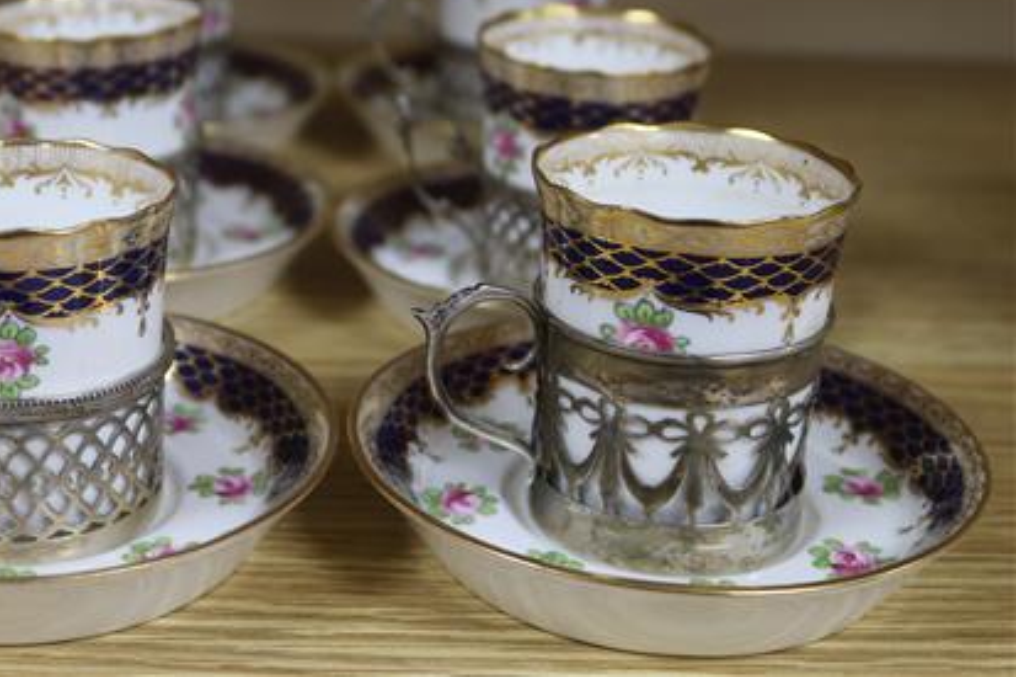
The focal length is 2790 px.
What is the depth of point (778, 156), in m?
0.512
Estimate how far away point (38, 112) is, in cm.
59.4
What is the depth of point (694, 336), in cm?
47.8
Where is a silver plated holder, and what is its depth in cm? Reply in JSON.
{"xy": [653, 441], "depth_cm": 48.8}
